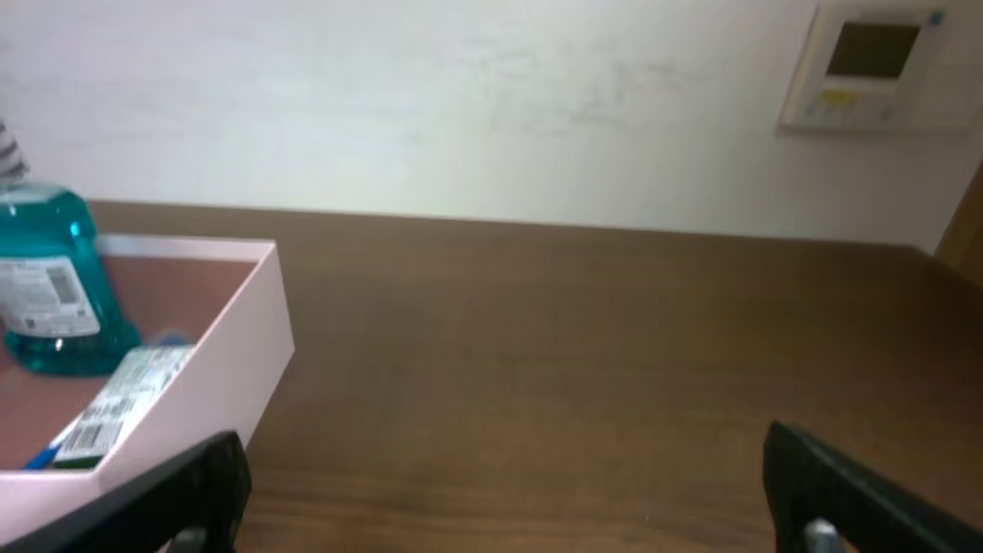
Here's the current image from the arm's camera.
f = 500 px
Ignoring sideways offset, the teal bottle at [69, 338] is ahead of the fingertips along the gripper's axis by 8 inches.
To reach the teal bottle at [69, 338], the hand has to go left.
